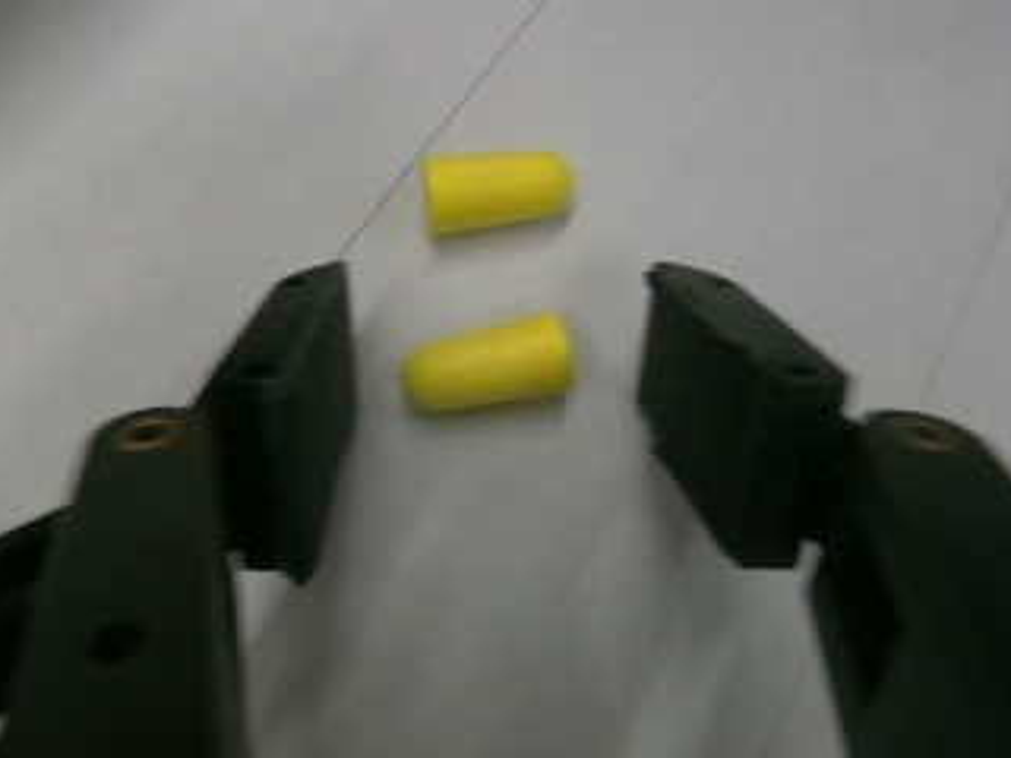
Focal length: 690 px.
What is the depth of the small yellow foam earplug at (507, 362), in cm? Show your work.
True size ≈ 2.4 cm
Edges: (404, 383), (568, 350)
Size in the image = √((568 - 404)² + (383 - 350)²) = 167 px
Distance from the camera = focal length · true size / size in the image = 690 · 2.4 / 167 = 9.9 cm
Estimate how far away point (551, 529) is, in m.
0.102
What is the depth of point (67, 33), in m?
0.129
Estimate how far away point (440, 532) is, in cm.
10.2
